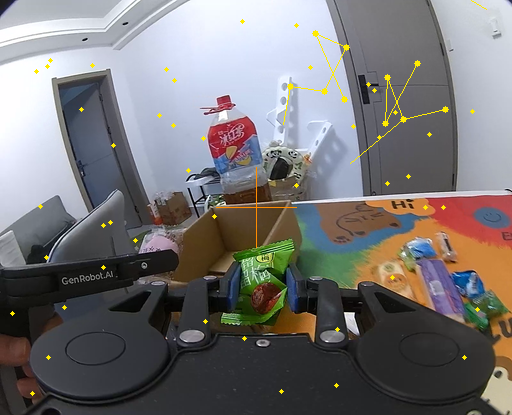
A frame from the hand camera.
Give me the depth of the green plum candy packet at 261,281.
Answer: 0.4 ft
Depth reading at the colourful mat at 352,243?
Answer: 1.3 ft
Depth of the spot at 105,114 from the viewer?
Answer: 7.4 ft
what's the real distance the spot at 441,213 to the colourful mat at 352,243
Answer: 0.7 ft
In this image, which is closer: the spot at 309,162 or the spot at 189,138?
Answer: the spot at 309,162
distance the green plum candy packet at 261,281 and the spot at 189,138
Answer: 7.9 ft
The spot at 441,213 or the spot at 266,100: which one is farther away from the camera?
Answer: the spot at 266,100
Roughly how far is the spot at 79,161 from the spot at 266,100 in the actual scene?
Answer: 8.4 ft
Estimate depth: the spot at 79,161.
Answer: 8.0 ft
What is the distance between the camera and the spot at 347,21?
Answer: 4.3 ft
